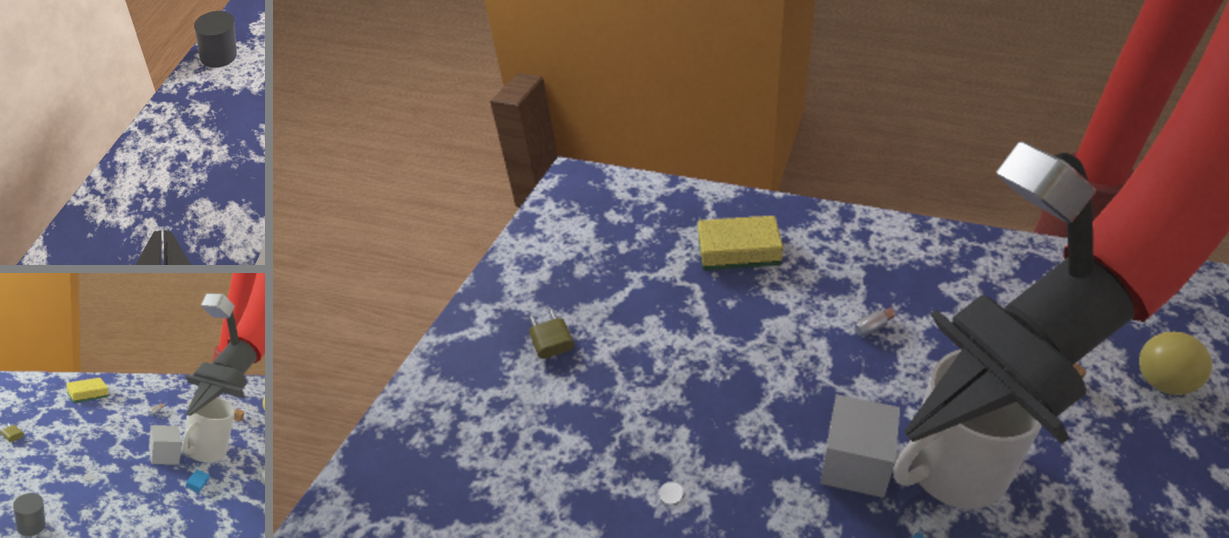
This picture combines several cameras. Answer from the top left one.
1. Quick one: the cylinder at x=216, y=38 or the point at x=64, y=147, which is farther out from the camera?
point at x=64, y=147
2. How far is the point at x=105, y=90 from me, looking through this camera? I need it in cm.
80.1
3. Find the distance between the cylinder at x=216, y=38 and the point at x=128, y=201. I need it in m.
0.191
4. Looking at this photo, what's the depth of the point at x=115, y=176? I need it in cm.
34.4
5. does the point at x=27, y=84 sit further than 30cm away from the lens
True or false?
True.
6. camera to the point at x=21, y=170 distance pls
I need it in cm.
68.8
